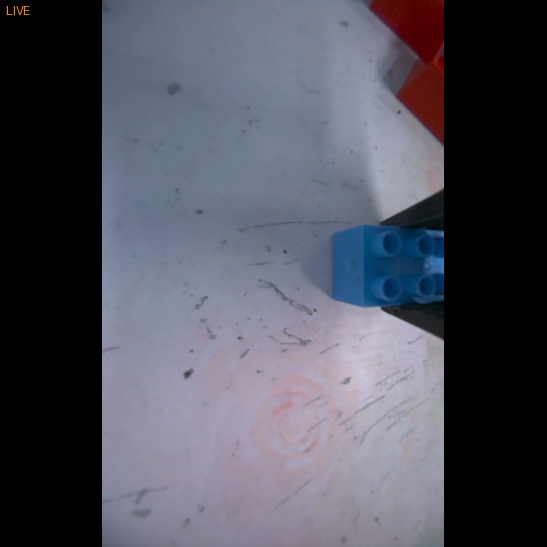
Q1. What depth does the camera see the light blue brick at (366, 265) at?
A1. 0.073 m

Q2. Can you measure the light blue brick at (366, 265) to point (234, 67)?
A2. 0.094 m

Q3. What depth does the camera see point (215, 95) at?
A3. 0.077 m

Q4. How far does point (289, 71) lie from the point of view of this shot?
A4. 0.086 m

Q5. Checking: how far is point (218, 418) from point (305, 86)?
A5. 0.148 m

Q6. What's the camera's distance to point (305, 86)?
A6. 0.088 m

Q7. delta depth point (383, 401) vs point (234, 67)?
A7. 0.020 m

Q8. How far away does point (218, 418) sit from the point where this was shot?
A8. 0.077 m

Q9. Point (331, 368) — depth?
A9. 0.091 m

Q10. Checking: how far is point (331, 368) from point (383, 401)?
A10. 0.035 m

